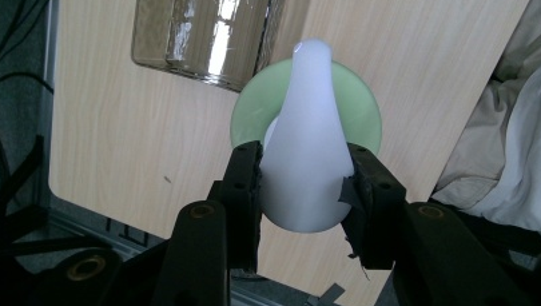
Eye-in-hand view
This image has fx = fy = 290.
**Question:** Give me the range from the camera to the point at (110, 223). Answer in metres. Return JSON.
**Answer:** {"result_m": 1.321}

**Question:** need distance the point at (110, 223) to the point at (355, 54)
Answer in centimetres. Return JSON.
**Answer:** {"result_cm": 134.3}

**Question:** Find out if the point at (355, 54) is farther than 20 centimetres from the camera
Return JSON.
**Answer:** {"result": true}

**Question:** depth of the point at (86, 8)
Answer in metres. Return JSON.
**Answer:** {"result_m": 0.425}

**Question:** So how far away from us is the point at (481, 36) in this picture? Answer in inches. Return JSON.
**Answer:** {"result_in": 13.5}

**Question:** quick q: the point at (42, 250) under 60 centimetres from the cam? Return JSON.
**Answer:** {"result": false}

